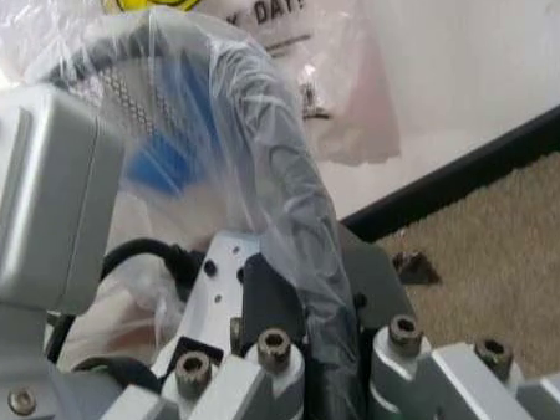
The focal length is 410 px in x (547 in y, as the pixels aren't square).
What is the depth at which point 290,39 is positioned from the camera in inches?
13.08

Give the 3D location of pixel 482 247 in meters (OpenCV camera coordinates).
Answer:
(0.248, 0.035, 0.503)

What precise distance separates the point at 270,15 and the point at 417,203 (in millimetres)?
309

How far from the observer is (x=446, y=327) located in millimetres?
474

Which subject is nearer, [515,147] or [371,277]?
[371,277]

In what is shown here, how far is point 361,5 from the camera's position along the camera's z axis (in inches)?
11.59

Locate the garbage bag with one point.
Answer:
(240, 124)

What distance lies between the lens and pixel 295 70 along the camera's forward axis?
0.34 meters

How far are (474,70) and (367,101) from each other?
0.688 ft

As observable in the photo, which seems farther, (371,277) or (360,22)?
(360,22)

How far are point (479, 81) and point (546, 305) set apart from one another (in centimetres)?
19.7

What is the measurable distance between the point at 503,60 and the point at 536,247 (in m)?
0.17

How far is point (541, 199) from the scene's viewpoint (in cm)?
49.9

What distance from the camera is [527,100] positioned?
48.7 cm

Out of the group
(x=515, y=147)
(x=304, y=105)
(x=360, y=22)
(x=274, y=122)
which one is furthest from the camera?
(x=515, y=147)

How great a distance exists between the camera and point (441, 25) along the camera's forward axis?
43.2 centimetres

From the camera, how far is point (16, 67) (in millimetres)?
366

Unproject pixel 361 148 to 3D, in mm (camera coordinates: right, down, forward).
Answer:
(69, -39, 349)
